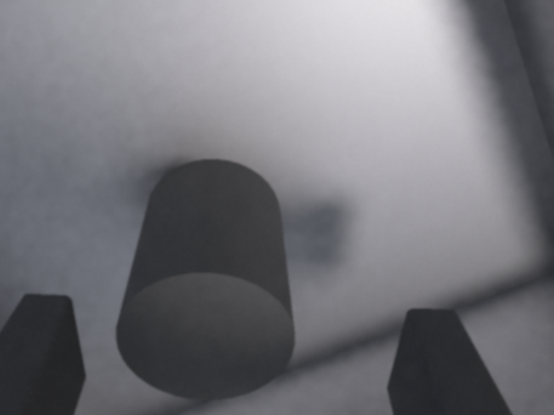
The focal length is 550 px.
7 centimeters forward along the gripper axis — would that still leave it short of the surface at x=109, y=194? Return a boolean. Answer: False
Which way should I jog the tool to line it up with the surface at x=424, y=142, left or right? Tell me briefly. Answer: To line up with the surface at x=424, y=142, the gripper must shift right.
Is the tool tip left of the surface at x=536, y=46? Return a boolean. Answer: True
